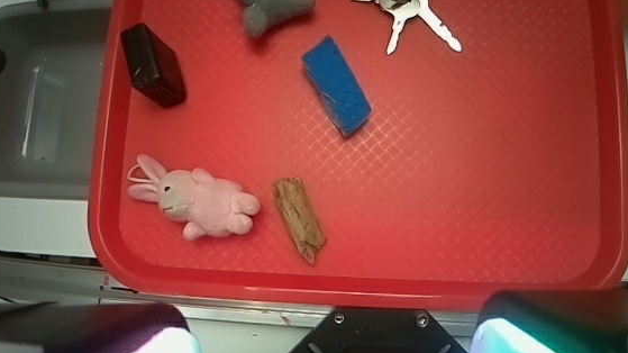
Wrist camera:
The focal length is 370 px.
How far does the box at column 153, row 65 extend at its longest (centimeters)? That's around 6.3 centimeters.
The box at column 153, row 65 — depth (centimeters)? 25.6 centimeters from the camera.
